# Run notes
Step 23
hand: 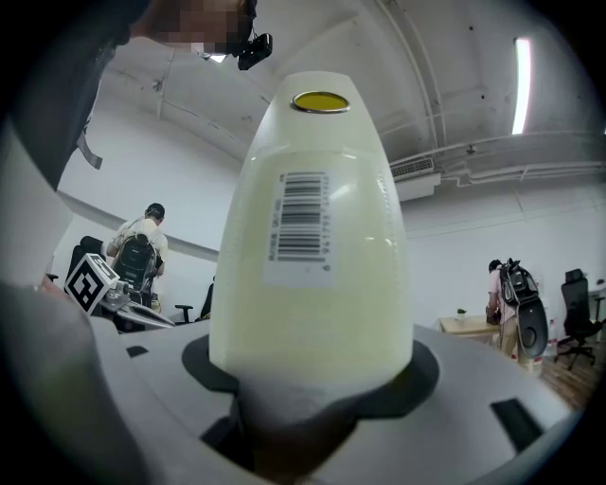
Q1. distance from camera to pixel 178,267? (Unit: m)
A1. 1.45

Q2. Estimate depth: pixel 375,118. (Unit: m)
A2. 1.56

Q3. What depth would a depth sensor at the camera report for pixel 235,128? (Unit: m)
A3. 1.69

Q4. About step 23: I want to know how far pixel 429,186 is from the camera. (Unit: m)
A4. 1.86

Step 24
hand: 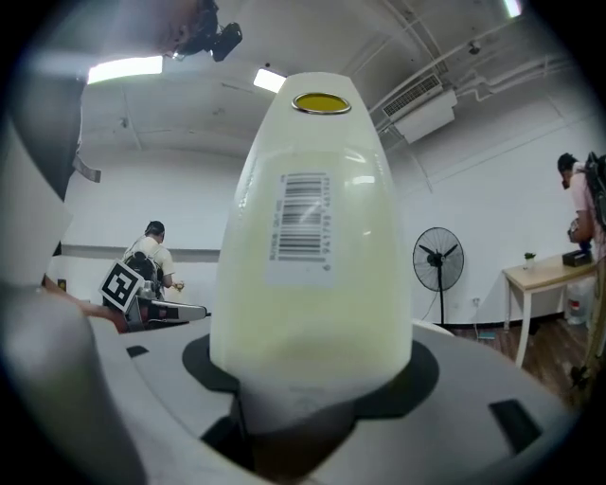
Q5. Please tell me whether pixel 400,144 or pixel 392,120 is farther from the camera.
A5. pixel 400,144

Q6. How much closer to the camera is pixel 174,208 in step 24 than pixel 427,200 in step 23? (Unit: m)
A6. 0.72

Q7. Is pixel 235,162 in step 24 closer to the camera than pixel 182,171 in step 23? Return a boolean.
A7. False

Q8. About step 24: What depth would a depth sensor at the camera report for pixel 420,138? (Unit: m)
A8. 1.65

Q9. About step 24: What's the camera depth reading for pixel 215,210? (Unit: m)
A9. 1.77

